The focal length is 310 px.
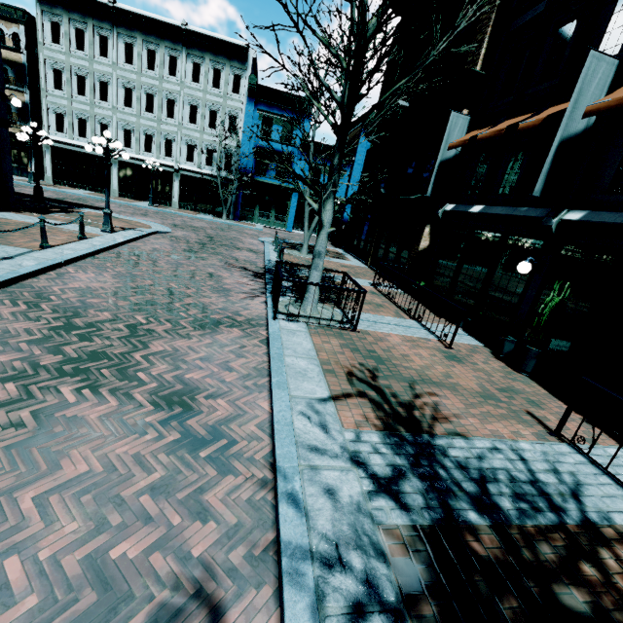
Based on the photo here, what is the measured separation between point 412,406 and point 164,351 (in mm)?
4142

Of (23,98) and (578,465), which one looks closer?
(578,465)

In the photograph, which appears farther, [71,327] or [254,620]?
[71,327]

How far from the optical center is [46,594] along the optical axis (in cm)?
207

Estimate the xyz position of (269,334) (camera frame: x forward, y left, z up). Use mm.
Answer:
(6363, 865, -467)

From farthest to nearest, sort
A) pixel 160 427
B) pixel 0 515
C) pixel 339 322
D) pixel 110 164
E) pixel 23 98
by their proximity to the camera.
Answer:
1. pixel 23 98
2. pixel 110 164
3. pixel 339 322
4. pixel 160 427
5. pixel 0 515

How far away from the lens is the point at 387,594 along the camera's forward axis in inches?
92.4

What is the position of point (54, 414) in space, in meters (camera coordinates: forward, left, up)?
(3.50, 2.89, -1.16)

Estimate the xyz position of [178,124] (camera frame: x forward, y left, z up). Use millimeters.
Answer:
(26156, 11157, 15735)

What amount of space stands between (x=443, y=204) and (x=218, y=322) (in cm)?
991

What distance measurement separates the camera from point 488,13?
422 inches

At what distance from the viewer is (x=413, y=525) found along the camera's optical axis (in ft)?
9.75

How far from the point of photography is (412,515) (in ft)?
9.96

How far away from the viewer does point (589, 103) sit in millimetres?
6758

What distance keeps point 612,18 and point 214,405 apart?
39.3ft

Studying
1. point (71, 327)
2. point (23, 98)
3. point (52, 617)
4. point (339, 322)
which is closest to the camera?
point (52, 617)

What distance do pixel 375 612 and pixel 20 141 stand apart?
3800 centimetres

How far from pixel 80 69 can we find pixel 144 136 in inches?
232

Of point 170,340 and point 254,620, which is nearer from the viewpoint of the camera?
point 254,620

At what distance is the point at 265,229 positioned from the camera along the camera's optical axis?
1115 inches

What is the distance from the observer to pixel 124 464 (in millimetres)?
3086

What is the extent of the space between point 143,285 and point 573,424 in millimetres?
9626

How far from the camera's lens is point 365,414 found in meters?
4.48
